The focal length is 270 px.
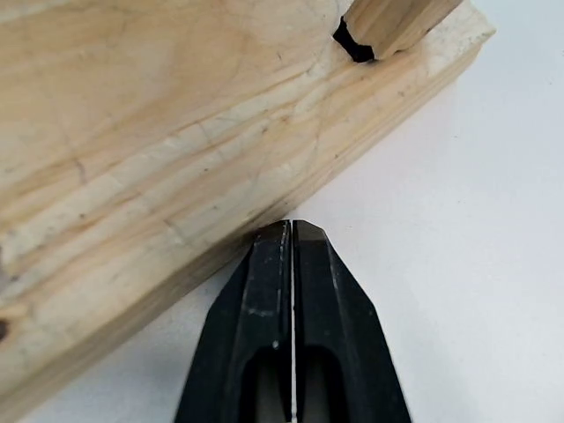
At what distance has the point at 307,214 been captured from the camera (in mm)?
106

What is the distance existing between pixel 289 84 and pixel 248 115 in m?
0.020

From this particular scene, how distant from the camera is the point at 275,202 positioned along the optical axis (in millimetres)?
86

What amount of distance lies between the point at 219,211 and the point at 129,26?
0.231 ft

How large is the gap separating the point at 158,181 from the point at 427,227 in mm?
103

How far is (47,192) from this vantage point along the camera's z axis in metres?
0.072

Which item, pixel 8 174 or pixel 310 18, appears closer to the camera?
pixel 8 174

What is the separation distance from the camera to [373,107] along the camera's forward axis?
0.100 m

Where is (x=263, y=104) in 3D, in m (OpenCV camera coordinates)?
(-0.008, -0.039, 0.090)

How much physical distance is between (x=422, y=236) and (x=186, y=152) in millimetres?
96

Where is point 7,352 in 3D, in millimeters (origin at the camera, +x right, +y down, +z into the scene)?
(-72, 34, 67)

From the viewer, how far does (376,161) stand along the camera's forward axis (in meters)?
0.119

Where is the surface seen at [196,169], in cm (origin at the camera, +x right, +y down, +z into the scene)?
(-2.7, -1.6, 8.0)

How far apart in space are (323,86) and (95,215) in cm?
8.4

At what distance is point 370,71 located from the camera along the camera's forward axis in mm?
103

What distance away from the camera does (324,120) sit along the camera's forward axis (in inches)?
3.72

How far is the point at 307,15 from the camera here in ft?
0.327

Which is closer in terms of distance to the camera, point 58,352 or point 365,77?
point 58,352

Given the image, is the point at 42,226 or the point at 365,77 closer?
the point at 42,226

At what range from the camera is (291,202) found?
94 millimetres

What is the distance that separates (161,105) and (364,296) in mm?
82
